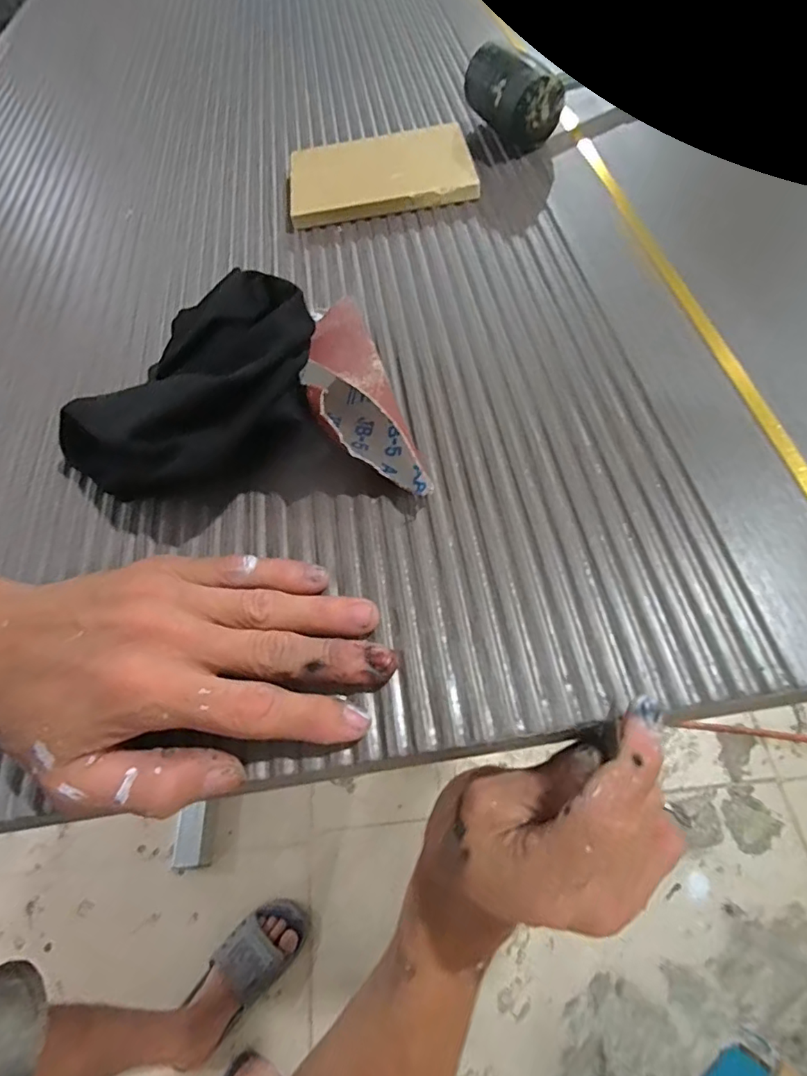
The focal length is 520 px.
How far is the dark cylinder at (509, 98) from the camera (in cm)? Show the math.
Edges: (465, 71), (558, 124)
Real size ≈ 8.3 cm
Apparent size = sqrt((558 - 465)^2 + (124 - 71)^2) = 107 px
Distance = focal length * real size / apparent size = 520 * 8.3 / 107 = 40.3 cm
